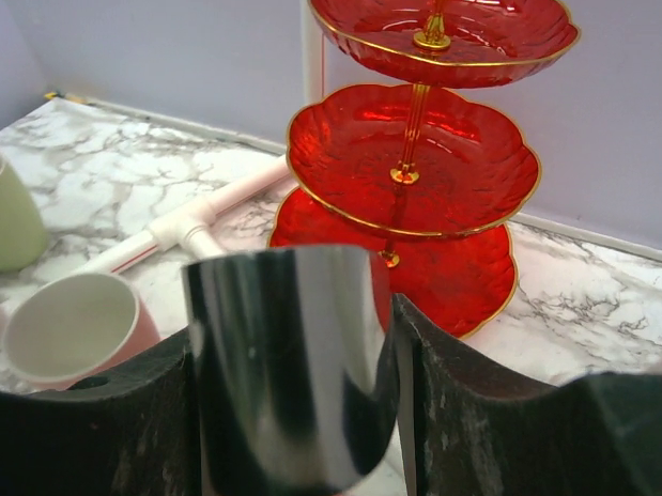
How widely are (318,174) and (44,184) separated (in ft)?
1.251

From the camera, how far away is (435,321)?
14.91 inches

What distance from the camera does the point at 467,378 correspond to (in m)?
0.076

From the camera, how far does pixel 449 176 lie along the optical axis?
1.122ft

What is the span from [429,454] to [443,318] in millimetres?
307

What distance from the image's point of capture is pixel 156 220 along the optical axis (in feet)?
1.397

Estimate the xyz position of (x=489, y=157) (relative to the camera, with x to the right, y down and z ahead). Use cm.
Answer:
(13.0, -7.4, 34.1)

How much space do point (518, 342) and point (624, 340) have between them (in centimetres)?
10.0

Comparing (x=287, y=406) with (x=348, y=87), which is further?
(x=348, y=87)

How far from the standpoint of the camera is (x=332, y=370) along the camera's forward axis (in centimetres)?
9.4

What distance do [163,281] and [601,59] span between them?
456 millimetres

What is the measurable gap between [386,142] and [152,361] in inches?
12.30

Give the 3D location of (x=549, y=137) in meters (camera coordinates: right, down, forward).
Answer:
(0.226, -0.115, 0.428)

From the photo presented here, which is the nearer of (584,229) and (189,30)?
(584,229)

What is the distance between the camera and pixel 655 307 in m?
0.401

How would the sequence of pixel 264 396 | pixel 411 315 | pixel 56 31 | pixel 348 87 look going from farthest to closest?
1. pixel 56 31
2. pixel 348 87
3. pixel 411 315
4. pixel 264 396

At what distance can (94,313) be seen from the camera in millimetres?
314

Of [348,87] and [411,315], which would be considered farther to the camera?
[348,87]

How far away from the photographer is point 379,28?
0.275 meters

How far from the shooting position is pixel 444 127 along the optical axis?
1.198 ft

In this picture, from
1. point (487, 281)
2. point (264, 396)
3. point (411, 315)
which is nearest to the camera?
point (264, 396)

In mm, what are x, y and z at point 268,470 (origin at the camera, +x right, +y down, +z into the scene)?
(-14, 49, 91)

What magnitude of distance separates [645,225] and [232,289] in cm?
51.3
